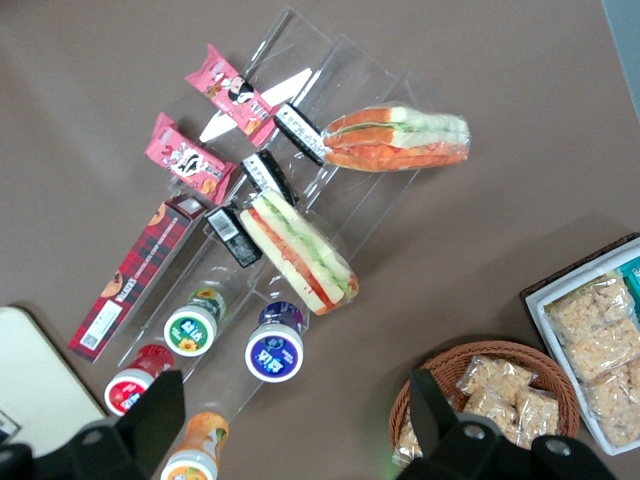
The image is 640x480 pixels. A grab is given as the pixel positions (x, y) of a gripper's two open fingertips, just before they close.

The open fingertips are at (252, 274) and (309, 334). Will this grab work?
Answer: No

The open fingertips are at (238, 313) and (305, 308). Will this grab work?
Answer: No

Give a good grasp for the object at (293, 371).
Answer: [[240, 334], [312, 348]]

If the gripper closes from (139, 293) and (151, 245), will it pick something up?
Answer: No

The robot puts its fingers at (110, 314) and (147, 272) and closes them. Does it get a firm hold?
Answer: No

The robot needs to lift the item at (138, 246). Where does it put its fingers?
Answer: [[109, 268], [173, 281]]

